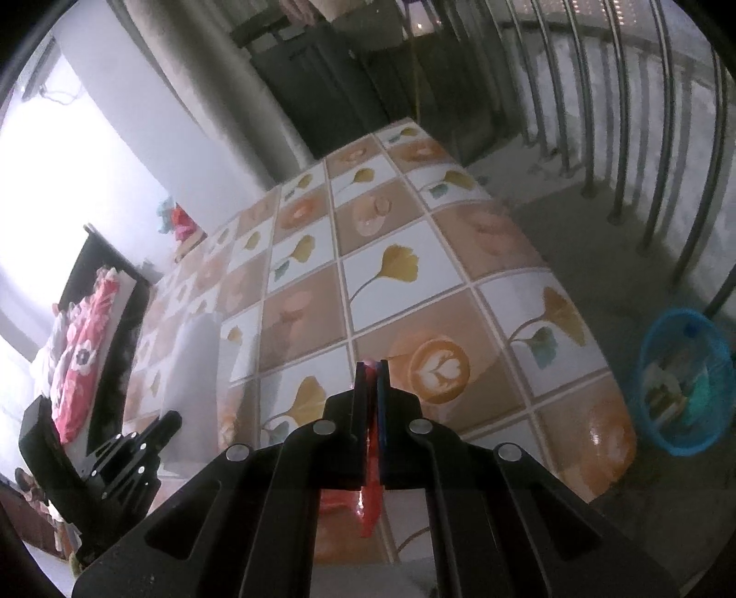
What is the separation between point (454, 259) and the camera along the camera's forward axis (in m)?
0.233

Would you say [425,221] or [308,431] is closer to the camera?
[308,431]

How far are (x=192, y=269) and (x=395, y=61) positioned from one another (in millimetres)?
1235

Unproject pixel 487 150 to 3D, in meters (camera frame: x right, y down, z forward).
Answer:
(0.503, -0.670, 1.055)

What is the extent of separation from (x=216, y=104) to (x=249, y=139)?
165 millimetres

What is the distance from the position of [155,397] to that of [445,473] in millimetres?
457

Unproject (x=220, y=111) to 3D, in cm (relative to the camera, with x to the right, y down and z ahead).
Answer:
(-45.1, -56.1, 60.7)

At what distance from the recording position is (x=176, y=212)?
103.3 centimetres

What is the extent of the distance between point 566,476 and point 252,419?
0.820 ft

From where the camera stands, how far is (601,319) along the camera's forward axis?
1.672 feet

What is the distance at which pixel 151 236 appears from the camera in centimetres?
143.7

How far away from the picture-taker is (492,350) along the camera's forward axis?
0.578 ft

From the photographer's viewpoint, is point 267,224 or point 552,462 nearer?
point 552,462

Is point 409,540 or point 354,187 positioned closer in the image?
point 409,540

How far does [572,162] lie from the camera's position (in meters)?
0.781

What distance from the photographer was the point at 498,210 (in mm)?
247

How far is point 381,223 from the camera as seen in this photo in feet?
0.996
